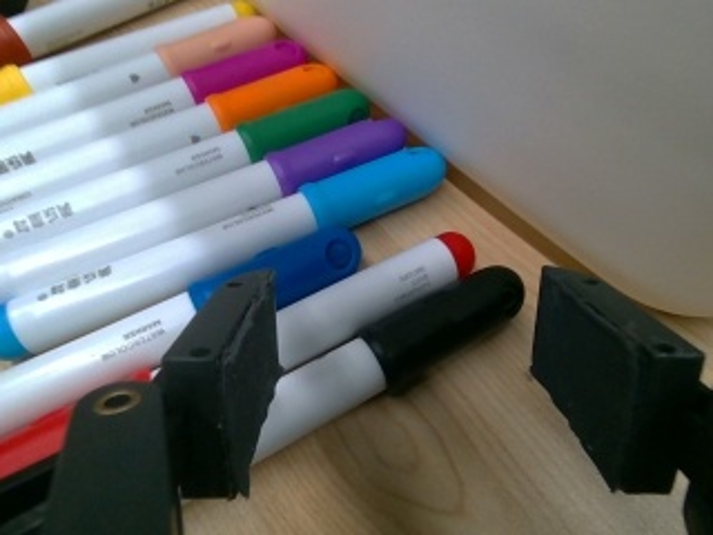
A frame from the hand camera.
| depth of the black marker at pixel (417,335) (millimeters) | 119 |
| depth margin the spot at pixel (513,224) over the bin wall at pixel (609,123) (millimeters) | 52 |
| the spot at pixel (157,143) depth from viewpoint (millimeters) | 155 |
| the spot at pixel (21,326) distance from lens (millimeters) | 119 |
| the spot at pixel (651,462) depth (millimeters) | 69 |
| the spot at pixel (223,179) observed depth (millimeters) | 145 |
